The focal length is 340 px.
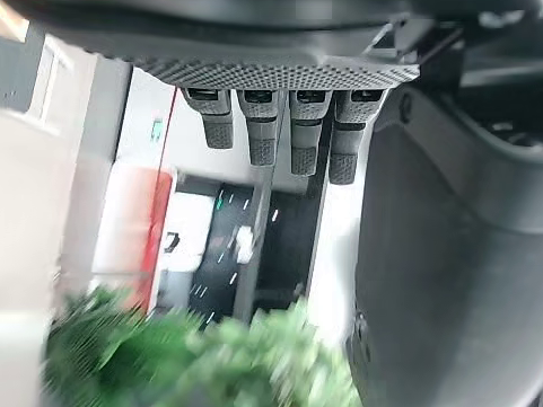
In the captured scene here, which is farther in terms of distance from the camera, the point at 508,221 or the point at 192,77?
the point at 192,77

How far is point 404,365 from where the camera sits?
0.070 meters

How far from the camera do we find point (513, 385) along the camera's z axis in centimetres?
6.2

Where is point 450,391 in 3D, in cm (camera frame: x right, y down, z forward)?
(3.3, 3.5, 6.4)

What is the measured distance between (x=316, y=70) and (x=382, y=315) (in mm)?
53

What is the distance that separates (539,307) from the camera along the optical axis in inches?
2.08

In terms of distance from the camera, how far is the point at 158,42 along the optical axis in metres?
0.057

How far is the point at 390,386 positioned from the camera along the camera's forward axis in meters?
0.076

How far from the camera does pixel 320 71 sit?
0.228 feet

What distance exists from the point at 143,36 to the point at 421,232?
57 mm

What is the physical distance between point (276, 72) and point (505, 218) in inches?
2.04

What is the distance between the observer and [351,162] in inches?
6.12

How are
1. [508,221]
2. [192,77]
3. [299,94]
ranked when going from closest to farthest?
[508,221]
[192,77]
[299,94]

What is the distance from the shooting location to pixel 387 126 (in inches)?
2.62

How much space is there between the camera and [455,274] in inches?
2.16

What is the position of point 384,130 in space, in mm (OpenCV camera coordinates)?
(23, -15, 68)

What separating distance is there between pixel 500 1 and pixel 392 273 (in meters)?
0.048

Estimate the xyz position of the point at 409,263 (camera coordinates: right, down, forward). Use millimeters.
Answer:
(26, 11, 63)

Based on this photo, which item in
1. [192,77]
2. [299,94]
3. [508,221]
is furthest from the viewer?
[299,94]

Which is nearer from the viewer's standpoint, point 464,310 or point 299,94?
point 464,310

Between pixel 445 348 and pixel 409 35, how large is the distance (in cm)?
5.3

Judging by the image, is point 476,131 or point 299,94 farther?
point 299,94
